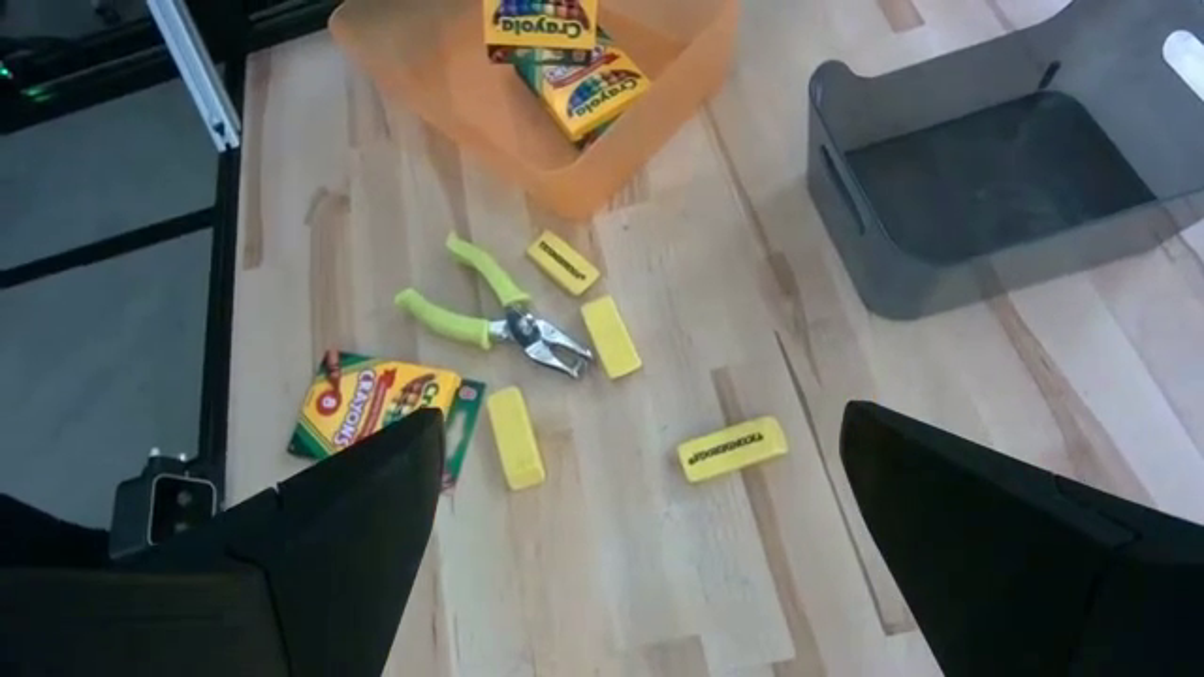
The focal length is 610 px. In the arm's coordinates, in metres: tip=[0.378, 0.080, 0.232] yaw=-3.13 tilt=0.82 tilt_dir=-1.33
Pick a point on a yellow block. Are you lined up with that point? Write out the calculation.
Yellow block: pixel (749, 442)
Going straight down, the gripper lands at: (730, 556)
Error right in the picture ≈ 0.017 m
Error up in the picture ≈ 0.058 m
Picture right, in the arm's axes = (cos(yaw), sin(yaw)) = (cos(-3.13), sin(-3.13)) = (-1.000, -0.012)
Picture up, in the arm's axes = (-sin(yaw), cos(yaw)) = (0.012, -1.000)
Move = error right × picture right + error up × picture up = 0.017 × (-1.000, -0.012) + 0.058 × (0.012, -1.000) = (-0.016, -0.058) m
Target = tip + move = (0.378, 0.080) + (-0.016, -0.058) = (0.362, 0.022) m
Distance to move = √((-0.016)² + (-0.058)²) = 0.060 m
Lined up (within 0.02 m)? 0.060 ≥ 0.02, so no
